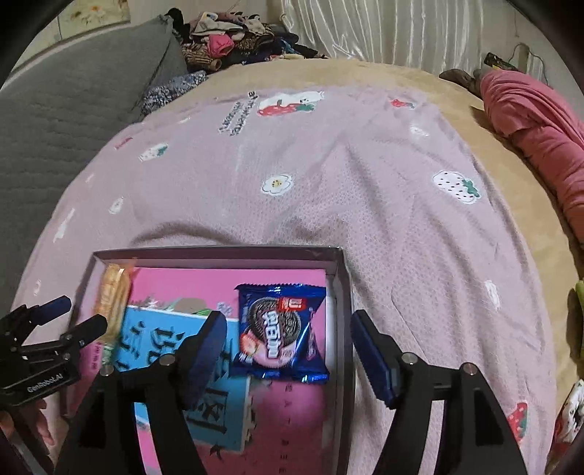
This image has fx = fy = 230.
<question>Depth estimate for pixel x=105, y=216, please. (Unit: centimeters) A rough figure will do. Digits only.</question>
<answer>28</answer>
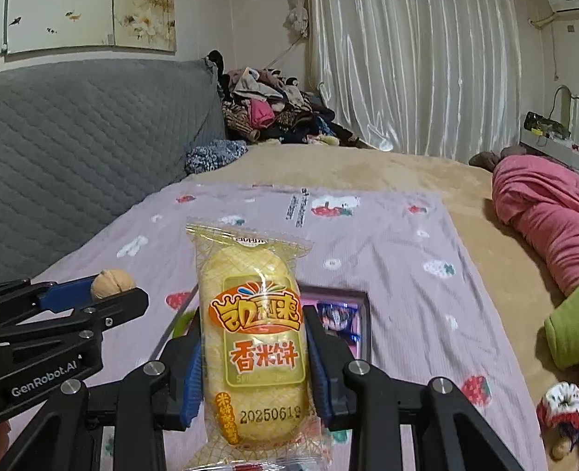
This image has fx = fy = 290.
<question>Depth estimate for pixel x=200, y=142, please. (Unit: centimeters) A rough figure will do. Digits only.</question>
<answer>140</answer>
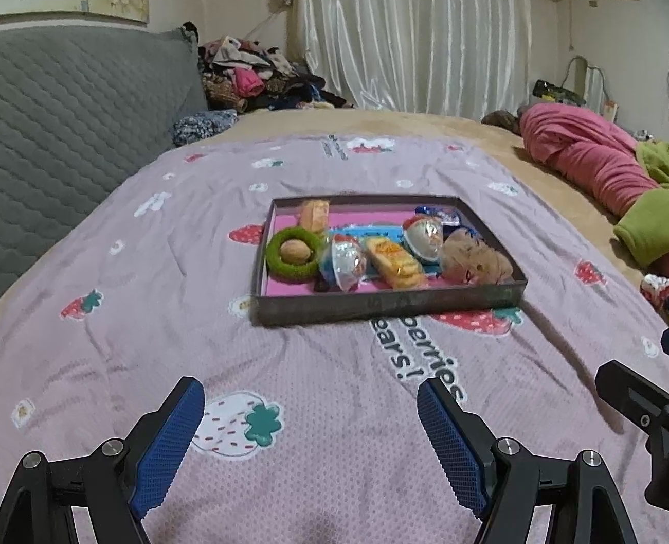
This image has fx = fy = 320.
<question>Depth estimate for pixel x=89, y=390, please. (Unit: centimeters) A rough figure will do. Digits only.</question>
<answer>22</answer>
